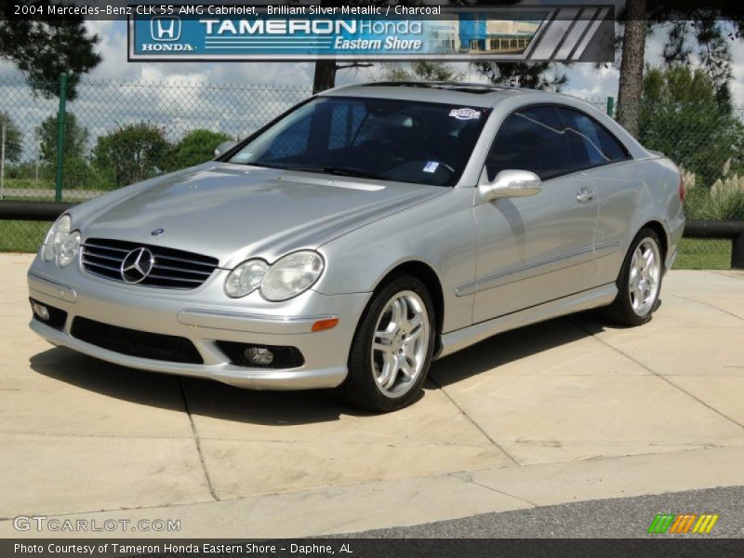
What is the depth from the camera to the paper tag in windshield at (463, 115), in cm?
717.6
